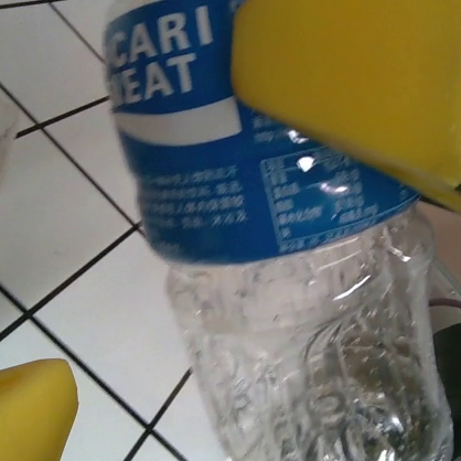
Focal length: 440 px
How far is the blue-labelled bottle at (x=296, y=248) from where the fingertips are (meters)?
0.035
